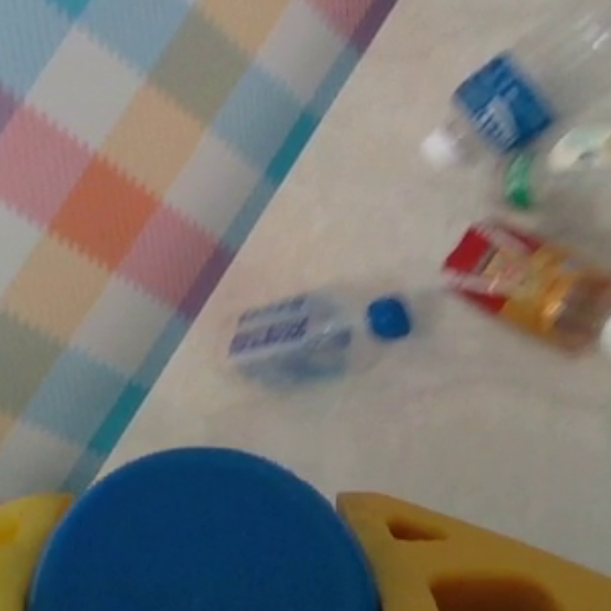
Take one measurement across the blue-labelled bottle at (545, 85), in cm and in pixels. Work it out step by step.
Real span ≈ 6.5 cm
Edges: (518, 43), (566, 116)
Span in pixels = √((566 - 518)² + (116 - 43)²) = 87 px
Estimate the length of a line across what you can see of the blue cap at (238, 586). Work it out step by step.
Real span ≈ 3.0 cm
Edges: (31, 586), (375, 586)
Span in pixels = 375 - 31 = 344 px
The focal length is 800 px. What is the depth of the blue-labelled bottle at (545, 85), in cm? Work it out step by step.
Depth = focal length · real span / span in pixels = 800 · 6.5 / 87 = 59.8 cm
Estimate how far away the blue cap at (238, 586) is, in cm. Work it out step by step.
Depth = focal length · real span / span in pixels = 800 · 3.0 / 344 = 7.0 cm
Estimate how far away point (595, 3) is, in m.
0.627
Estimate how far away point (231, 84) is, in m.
0.825
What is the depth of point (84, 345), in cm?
81.5
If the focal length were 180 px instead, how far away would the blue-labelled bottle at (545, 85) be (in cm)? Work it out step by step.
Depth = focal length · real span / span in pixels = 180 · 6.5 / 87 = 13.4 cm
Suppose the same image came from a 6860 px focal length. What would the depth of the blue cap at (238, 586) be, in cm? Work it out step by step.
Depth = focal length · real span / span in pixels = 6860 · 3.0 / 344 = 59.8 cm
